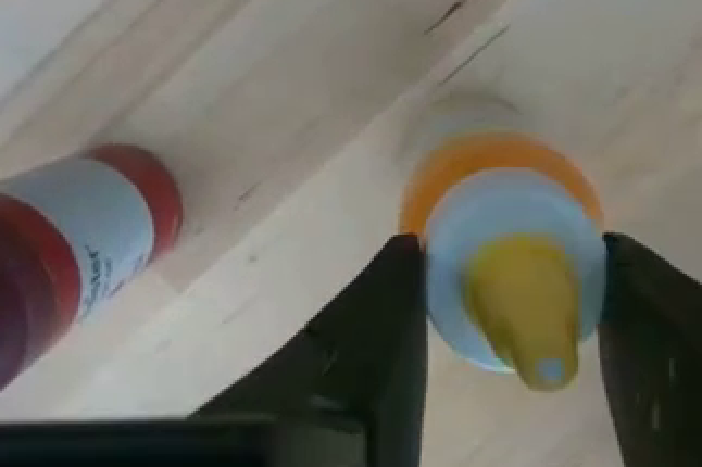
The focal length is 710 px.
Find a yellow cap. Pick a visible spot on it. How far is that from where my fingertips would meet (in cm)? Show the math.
Where the fingertips would meet: at (523, 277), depth ≈ 10.9 cm
Yellow cap: at (520, 276), depth ≈ 9.3 cm
Ahead = object depth - fingertip depth = 9.3 - 10.9 = -1.6 cm
Right of the fingertips ≈ -0.2 cm
Down from the fingertips ≈ -0.3 cm
Total distance = √(ahead² + right² + down²) = √((-1.6)² + (-0.2)² + (-0.3)²) = 1.6 cm
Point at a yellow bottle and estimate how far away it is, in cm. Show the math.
Location: (500, 205)
Edge pixels: (424, 243), (603, 243)
Apparent size = 603 - 424 = 179 px
True size ≈ 2.5 cm
Distance = focal length · true size / apparent size = 710 · 2.5 / 179 = 9.9 cm
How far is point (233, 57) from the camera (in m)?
0.185
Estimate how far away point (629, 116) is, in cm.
19.1
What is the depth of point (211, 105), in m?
0.188
